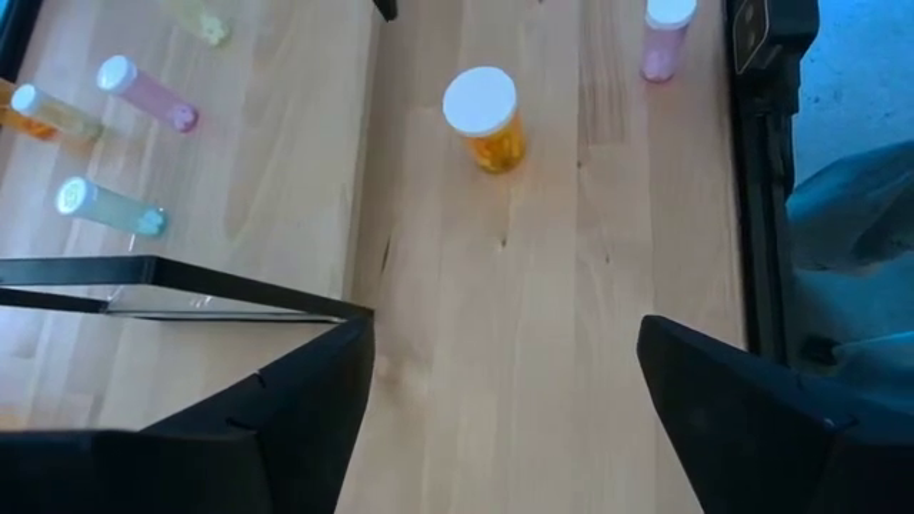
Query: For someone opposite the camera, to bring the white cap at (x=480, y=94) closer to the pink bottle at (x=122, y=79), should I say move it to your right or left?
Result: right
Query: If this photo were printed on thin paper and held up to a light, would the pink bottle at (x=122, y=79) look to the right or left of the white cap at (x=480, y=94) when seen from the front?
Result: left
